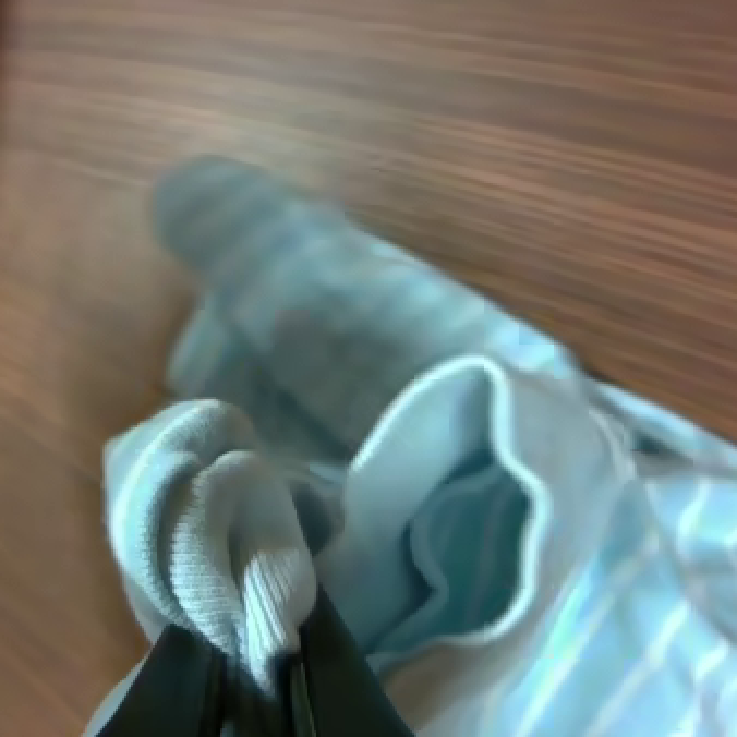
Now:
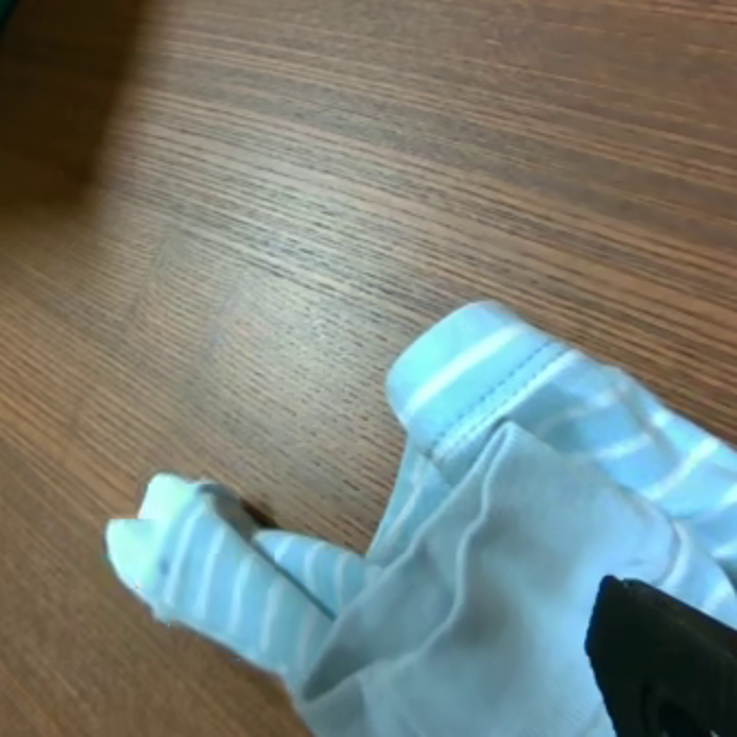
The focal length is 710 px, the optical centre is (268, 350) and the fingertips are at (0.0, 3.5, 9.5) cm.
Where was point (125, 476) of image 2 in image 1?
[18, 368]
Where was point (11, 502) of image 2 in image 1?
out of view
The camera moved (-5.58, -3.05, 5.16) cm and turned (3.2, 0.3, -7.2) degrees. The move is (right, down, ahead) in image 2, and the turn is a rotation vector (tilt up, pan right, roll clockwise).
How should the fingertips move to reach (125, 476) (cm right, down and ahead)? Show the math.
Same point in image 1: (18, 368)
Lens distortion: small
Without the rotation = (18, 368) rotated by (-3.2, -0.3, 7.2) degrees = (11, 376)
Shift in x = 11 − 125 = -114 px
Pixels from centre = 11 − 268 = -257 px
Depth = (focal length × move right − pixels from centre × move ahead) ÷ shift = (710 × (-5.58) − (-257) × 5.16) ÷ (-114) = (-3961.8 − (-1326.12)) ÷ (-114) = -2635.68 ÷ (-114) = 23.1 cm
Right of the camera = (x − centre x) × depth ÷ focal length = (125 − 268) × 23.1 ÷ 710 = -4.7 cm
Down from the camera = (y − centre y) × depth ÷ focal length = (476 − 350) × 23.1 ÷ 710 = 4.1 cm
Offset = (right, down, depth) − fingertips = (-4.7, 4.1, 23.1) − (0.0, 3.5, 9.5) = (-4.7, 0.6, 13.6) cm
If I closed now, would that point be between the fingertips? no
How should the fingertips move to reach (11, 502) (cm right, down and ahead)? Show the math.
Same point in image 1: out of view, so can't triangulate
Depth by eye ≈ 25.8 cm
Right of the camera = (x − centre x) × depth ÷ focal length = (11 − 268) × 25.8 ÷ 710 = -9.3 cm
Down from the camera = (y − centre y) × depth ÷ focal length = (502 − 350) × 25.8 ÷ 710 = 5.5 cm
Offset = (right, down, depth) − fingertips = (-9.3, 5.5, 25.8) − (0.0, 3.5, 9.5) = (-9.3, 2.0, 16.3) cm
If I closed now, would that point be between the fingertips? no
